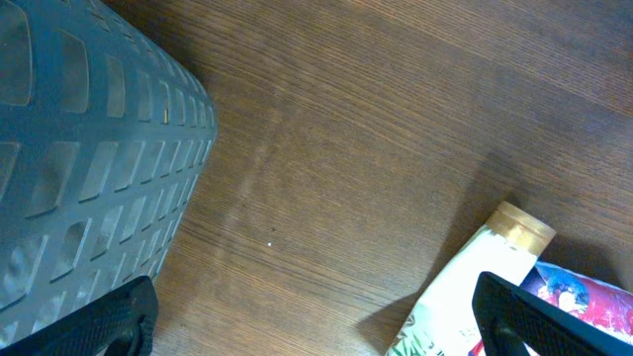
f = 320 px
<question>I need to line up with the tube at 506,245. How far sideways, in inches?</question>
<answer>Maybe 6.3 in to the right.</answer>
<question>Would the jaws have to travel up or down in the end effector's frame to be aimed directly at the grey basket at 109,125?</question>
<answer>Go up.</answer>
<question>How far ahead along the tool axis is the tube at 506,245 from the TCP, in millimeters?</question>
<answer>About 145 mm, forward only.</answer>
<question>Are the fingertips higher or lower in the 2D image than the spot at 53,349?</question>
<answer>The fingertips are higher in the 2D image.</answer>
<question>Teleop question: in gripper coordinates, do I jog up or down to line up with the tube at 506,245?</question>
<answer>It's down in the gripper's frame.</answer>
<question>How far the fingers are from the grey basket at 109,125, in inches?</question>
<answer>My estimate: 4.0 in.</answer>
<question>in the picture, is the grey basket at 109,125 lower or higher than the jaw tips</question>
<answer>The grey basket at 109,125 is higher in the picture.</answer>
